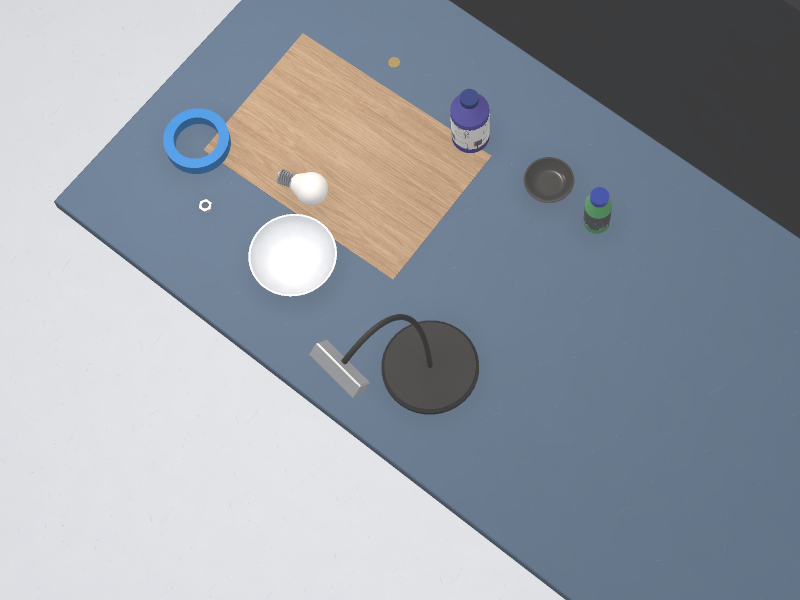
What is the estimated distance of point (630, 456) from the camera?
9.302ft

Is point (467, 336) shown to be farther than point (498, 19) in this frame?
No

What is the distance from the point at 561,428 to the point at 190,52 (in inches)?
59.16

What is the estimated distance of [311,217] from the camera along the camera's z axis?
296.7cm

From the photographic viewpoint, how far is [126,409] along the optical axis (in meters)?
3.68

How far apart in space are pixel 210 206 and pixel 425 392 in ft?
1.58

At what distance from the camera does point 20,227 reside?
3.83 meters

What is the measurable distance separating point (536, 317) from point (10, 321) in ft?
4.32

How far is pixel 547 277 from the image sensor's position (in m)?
2.95

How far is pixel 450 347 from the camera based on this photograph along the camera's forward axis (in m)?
2.89

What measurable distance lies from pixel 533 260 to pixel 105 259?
1178 millimetres

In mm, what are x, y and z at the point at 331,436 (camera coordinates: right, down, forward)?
(-136, 271, 3637)

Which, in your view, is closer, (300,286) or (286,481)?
(300,286)

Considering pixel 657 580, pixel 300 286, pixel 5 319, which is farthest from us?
pixel 5 319

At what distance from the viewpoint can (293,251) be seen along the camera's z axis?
117.39 inches

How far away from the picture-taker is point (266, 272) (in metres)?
2.96

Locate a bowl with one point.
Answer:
[292,255]

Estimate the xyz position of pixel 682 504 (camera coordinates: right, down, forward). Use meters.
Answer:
(0.433, 0.313, 2.804)
